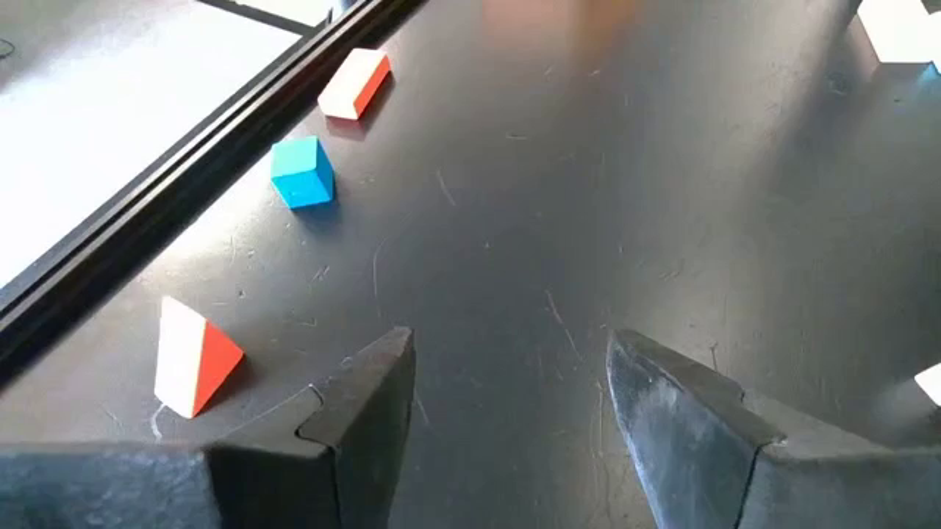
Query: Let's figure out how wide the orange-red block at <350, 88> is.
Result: 1.3 in
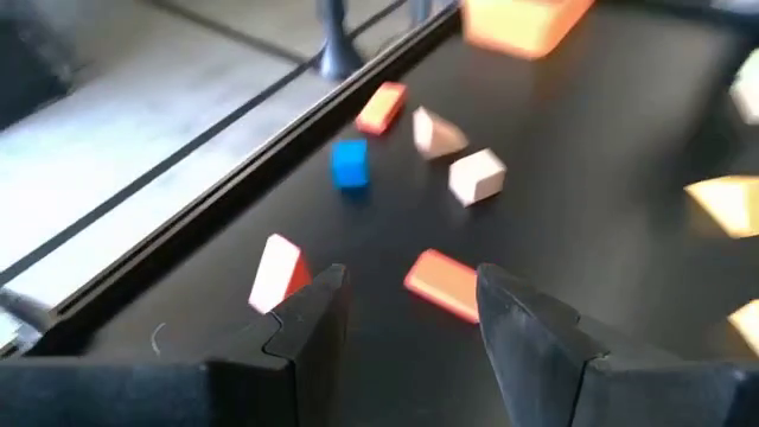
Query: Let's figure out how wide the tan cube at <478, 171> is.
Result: 2.1 in
